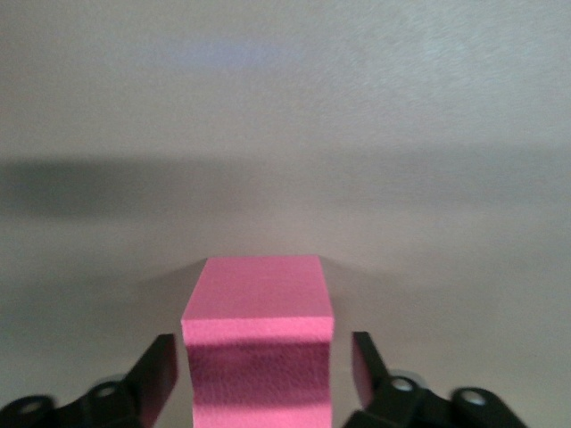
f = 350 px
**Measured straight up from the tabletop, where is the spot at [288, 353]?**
It's 6.1 centimetres up.

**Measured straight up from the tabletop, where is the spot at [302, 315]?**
It's 6.0 centimetres up.

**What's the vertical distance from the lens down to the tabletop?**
The camera is at 17.3 centimetres.

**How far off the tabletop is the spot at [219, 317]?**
It's 5.9 centimetres up.

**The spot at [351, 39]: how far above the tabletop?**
It's 0.0 centimetres up.

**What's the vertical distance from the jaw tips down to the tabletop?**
I'd estimate 3.2 centimetres.

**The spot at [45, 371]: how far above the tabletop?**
Its height is 0.0 centimetres.

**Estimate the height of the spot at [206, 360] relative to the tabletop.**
It's 6.0 centimetres up.

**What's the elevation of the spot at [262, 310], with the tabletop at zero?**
Its height is 5.6 centimetres.

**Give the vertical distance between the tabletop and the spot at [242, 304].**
Its height is 5.0 centimetres.

